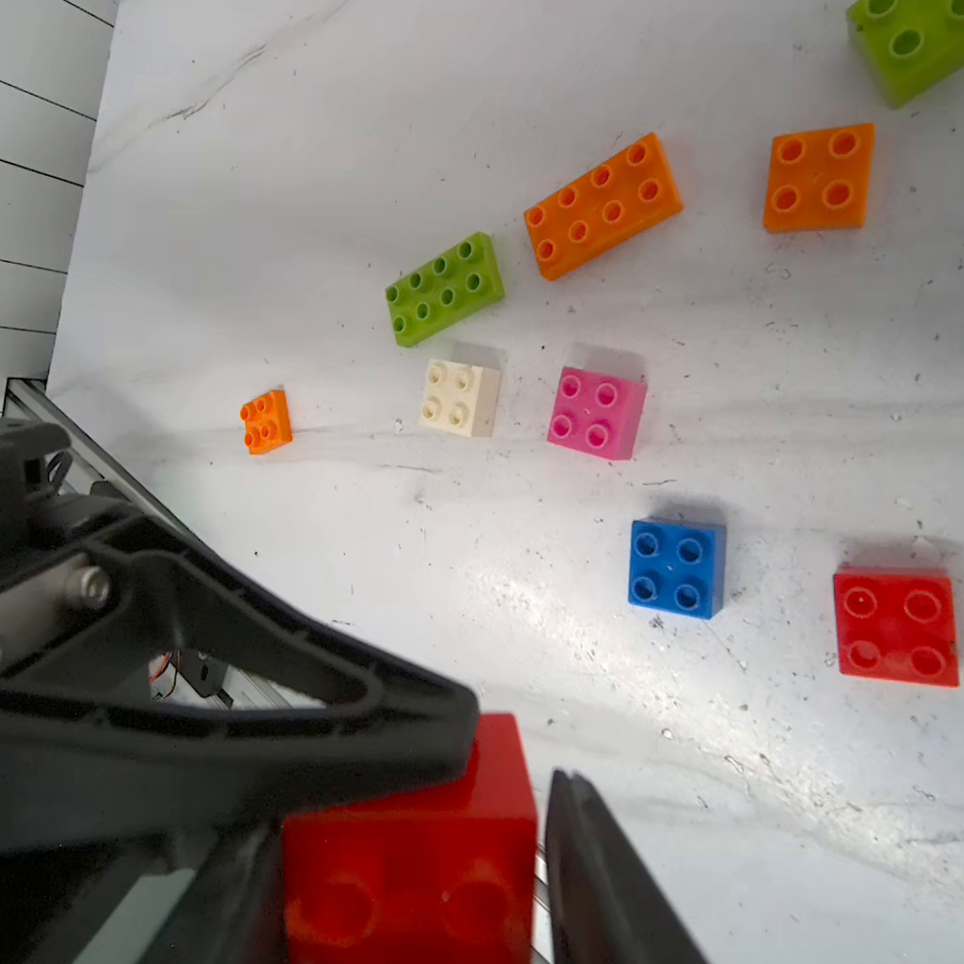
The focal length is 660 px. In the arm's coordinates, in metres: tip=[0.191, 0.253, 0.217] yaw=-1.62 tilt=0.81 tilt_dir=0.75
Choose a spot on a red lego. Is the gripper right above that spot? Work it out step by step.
Red lego: pixel (406, 869)
Where the gripper would land: (745, 612)
Gap right in the picture ≈ 0.009 m, ignoring height (the point only appears left of the landing spot because of the viewpoint)
Gap up in the picture ≈ 0.002 m
Picture right, in the arm's axes = (cos(yaw), sin(yaw)) = (cos(-1.62), sin(-1.62)) = (-0.049, -0.999)
Picture up, in the arm's axes = (-sin(yaw), cos(yaw)) = (0.999, -0.049)
Move = gap right · picture right + gap up · picture up = 0.009 · (-0.049, -0.999) + 0.002 · (0.999, -0.049) = (0.002, -0.009) m
New position = tip + move = (0.191, 0.253) + (0.002, -0.009) = (0.193, 0.244) m
Length of the move = √(0.002² + (-0.009)²) = 0.009 m
Lined up (within 0.02 m)? 0.009 < 0.02, so yes
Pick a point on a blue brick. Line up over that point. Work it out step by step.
Blue brick: pixel (673, 552)
Where the gripper would land: (745, 612)
Gap right in the picture ≈ -0.021 m
Gap up in the picture ≈ 0.022 m
Picture right, in the arm's axes = (cos(yaw), sin(yaw)) = (cos(-1.62), sin(-1.62)) = (-0.049, -0.999)
Picture up, in the arm's axes = (-sin(yaw), cos(yaw)) = (0.999, -0.049)
Move = gap right · picture right + gap up · picture up = -0.021 · (-0.049, -0.999) + 0.022 · (0.999, -0.049) = (0.023, 0.020) m
New position = tip + move = (0.191, 0.253) + (0.023, 0.020) = (0.214, 0.273) m
Length of the move = √(0.023² + 0.020²) = 0.030 m
Lined up before the move (within 0.02 m)? 0.030 ≥ 0.02, so no
